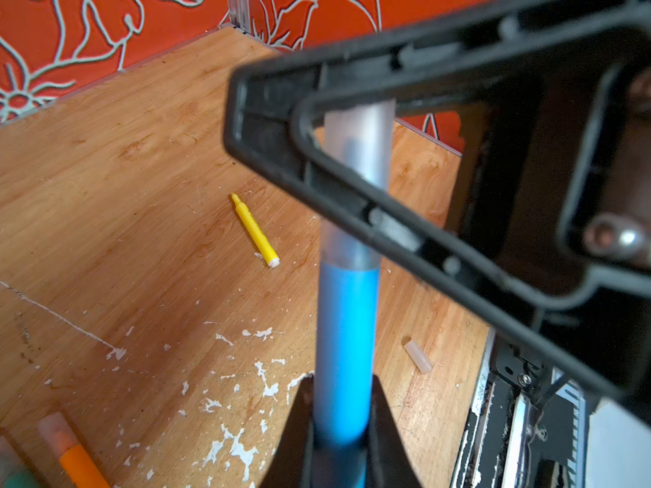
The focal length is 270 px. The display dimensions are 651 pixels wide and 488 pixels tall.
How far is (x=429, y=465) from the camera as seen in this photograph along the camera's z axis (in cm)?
28.1

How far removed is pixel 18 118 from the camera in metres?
0.412

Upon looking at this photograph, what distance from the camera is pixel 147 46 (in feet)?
1.743

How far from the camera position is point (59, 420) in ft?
0.836

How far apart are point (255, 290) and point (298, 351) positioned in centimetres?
8.5

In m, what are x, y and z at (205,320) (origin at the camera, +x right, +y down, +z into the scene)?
(-0.135, 0.080, 0.316)

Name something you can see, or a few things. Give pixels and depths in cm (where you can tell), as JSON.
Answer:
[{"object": "loose cap", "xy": [418, 358], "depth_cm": 32.0}, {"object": "yellow pen", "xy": [255, 230], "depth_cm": 36.3}, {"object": "blue pen", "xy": [344, 337]}, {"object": "black rail", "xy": [481, 443], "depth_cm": 29.9}, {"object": "clear cap", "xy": [364, 151]}]

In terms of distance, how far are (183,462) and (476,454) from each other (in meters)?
0.292

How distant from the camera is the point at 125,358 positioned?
288mm

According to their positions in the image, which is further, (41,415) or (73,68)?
(73,68)

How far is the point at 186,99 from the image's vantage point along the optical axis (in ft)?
1.569

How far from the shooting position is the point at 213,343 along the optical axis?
1.003 ft

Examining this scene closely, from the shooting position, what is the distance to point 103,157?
397 mm

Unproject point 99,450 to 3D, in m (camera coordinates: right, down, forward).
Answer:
(-0.198, 0.170, 0.253)

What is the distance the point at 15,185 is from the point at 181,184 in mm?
194

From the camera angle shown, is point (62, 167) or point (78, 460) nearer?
point (78, 460)

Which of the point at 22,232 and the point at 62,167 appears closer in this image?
the point at 22,232

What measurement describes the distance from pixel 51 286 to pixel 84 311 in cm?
4.9
